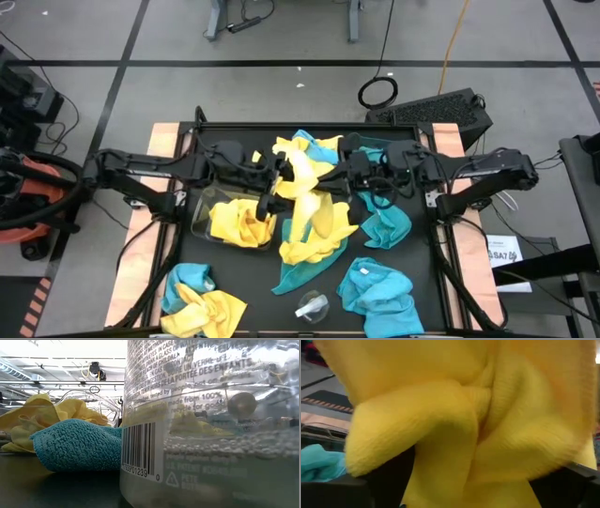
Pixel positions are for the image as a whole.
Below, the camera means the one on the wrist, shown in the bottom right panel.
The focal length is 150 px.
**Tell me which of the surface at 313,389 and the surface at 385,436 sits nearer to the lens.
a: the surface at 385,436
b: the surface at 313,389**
a

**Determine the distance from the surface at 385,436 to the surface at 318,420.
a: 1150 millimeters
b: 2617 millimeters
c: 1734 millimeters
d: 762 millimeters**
d

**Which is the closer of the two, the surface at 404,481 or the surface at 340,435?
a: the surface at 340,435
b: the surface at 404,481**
b

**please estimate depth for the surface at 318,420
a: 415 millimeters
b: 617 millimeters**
b

